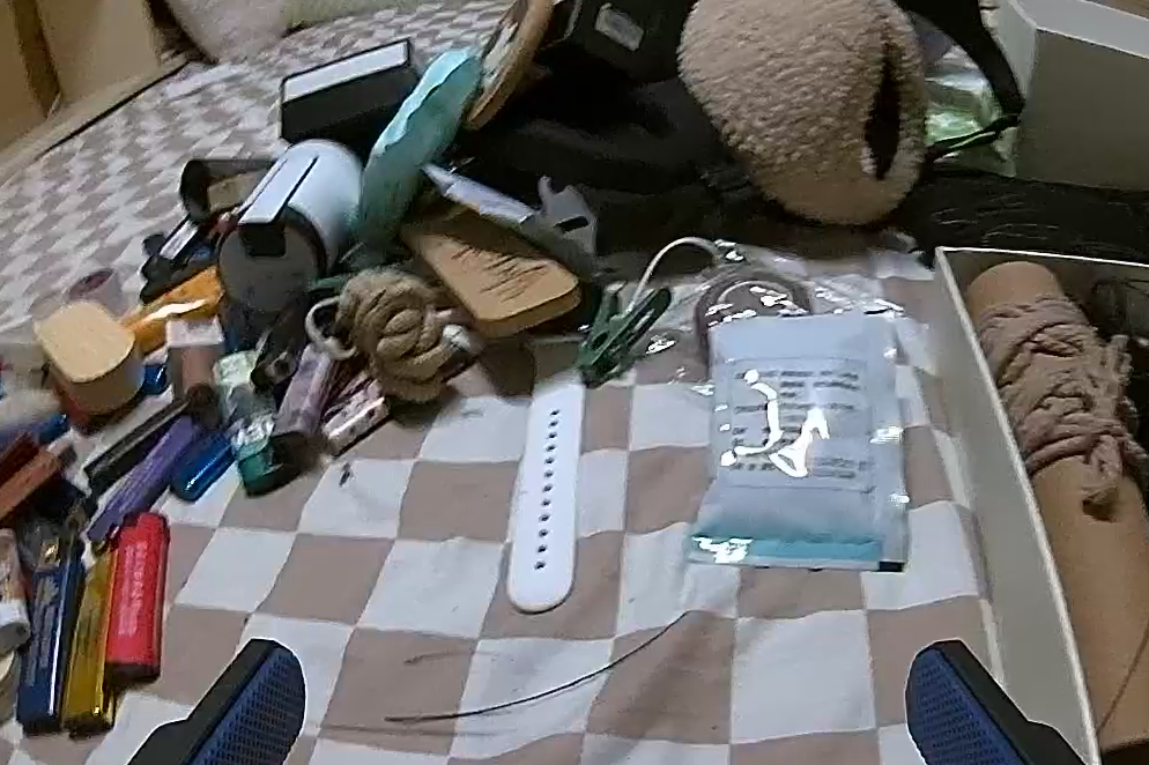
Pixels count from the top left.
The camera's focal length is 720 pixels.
Prompt: Suppose the right side of the image were blacked out. Would the plush toy be hidden?
Response: Yes

Prompt: If the arm reached for the image centre instead of the sealed packet at [800, 445], which way would it be off from the sealed packet at [800, 445], left or right?
Response: Left

